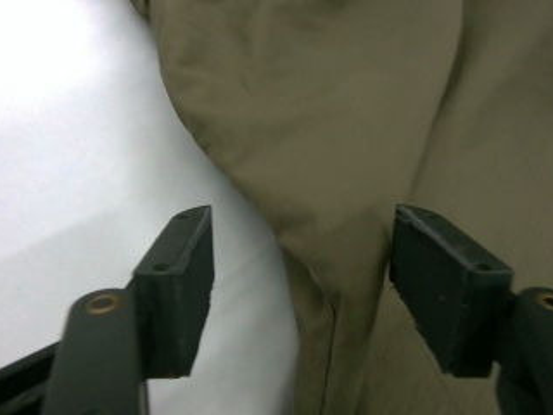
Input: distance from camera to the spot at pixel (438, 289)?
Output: It's roughly 0.079 metres from the lens.
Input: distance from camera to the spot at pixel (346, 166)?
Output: It's roughly 0.130 metres from the lens.
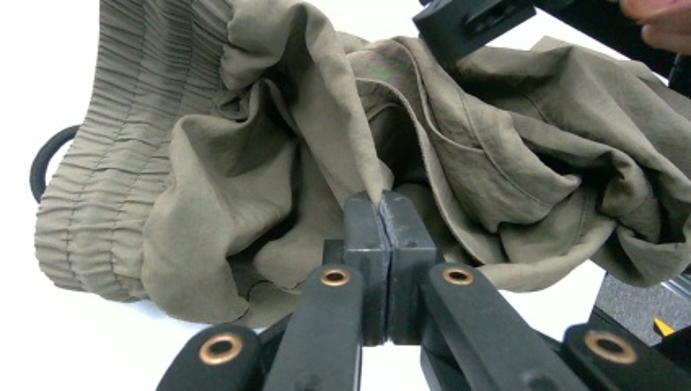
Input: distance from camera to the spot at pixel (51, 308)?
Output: It's roughly 0.149 metres from the lens.
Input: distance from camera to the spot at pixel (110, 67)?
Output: It's roughly 0.142 metres from the lens.
